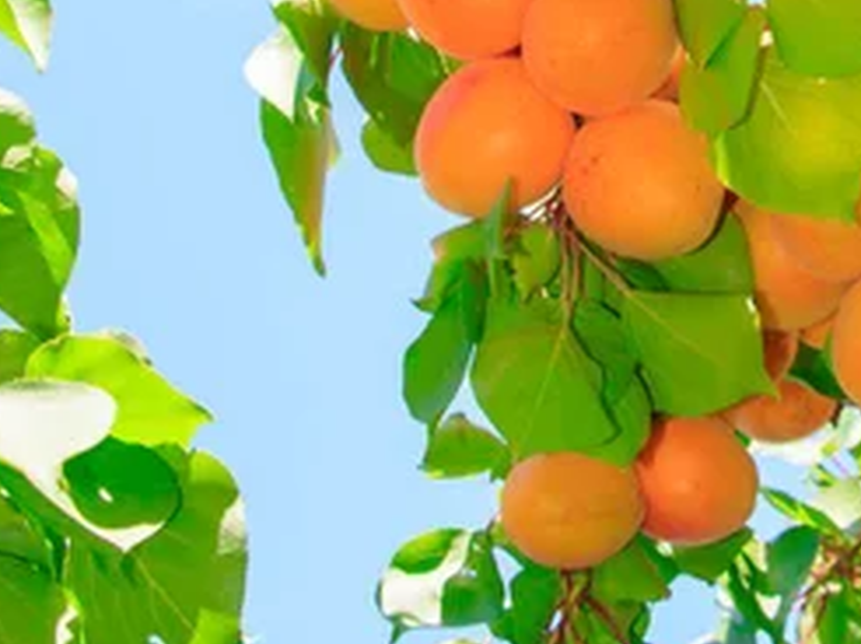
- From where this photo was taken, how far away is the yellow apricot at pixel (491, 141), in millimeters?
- Roughly 747 millimeters
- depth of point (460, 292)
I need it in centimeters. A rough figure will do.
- Roughly 77 centimeters
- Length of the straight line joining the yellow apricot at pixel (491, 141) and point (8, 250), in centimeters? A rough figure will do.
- Roughly 13 centimeters
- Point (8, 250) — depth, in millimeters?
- Roughly 758 millimeters
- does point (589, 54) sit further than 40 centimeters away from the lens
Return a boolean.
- True
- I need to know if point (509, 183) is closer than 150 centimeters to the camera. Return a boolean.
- True
